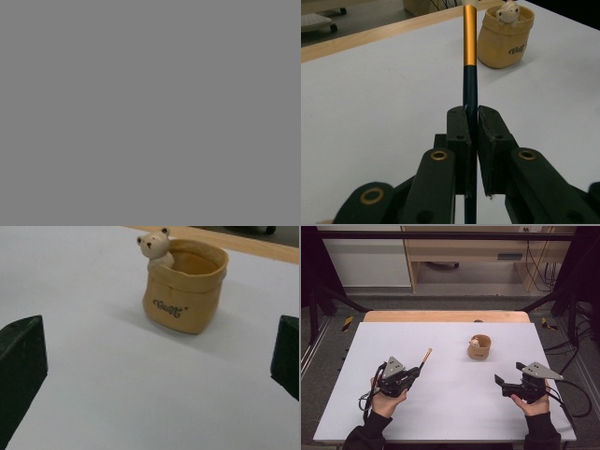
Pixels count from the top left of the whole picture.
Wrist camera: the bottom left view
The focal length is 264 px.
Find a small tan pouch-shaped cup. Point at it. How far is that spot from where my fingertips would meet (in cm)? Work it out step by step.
Where the fingertips would meet: pixel (155, 326), depth ≈ 11.2 cm
Small tan pouch-shaped cup: pixel (185, 289), depth ≈ 24.3 cm
Forward = object depth - fingertip depth = 24.3 - 11.2 = 13.1 cm
Right of the fingertips ≈ 3.8 cm
Down from the fingertips ≈ -2.6 cm
Total distance = sqrt(forward^2 + right^2 + down^2) = sqrt(13.1^2 + 3.8^2 + (-2.6)^2) = 13.9 cm
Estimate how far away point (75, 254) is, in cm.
42.7
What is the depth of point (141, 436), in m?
0.204
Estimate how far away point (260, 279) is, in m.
0.351
